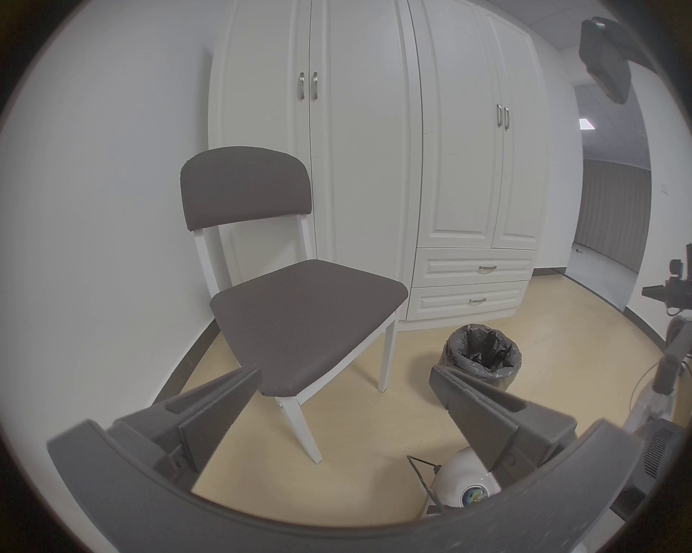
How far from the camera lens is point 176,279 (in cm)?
63.2

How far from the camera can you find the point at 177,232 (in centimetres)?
63.0

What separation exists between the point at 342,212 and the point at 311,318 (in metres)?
0.45

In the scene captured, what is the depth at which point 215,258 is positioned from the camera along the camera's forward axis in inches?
27.96

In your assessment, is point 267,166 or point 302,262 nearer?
point 267,166

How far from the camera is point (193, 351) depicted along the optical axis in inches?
26.55

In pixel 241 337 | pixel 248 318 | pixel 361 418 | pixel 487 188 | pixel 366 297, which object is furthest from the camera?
pixel 487 188

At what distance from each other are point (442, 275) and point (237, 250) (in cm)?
88.7

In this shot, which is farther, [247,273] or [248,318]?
[247,273]

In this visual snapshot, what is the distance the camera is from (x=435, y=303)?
843 mm

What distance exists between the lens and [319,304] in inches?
14.84

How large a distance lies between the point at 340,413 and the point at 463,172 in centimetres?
99.3

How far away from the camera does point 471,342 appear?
564 millimetres

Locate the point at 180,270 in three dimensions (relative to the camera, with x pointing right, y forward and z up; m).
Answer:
(-0.732, 0.653, 0.032)

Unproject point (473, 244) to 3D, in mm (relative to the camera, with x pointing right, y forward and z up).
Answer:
(564, 722, 149)

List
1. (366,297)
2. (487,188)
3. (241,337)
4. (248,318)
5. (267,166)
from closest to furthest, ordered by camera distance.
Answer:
(241,337) → (248,318) → (366,297) → (267,166) → (487,188)

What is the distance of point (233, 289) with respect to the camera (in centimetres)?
44.1

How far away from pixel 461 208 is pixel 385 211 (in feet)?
1.06

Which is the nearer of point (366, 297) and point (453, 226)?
point (366, 297)

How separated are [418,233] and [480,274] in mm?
407

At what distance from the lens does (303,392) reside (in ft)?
0.83

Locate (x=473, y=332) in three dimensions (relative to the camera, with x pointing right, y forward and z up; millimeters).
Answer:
(439, 556, -188)

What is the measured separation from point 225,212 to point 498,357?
91.9cm
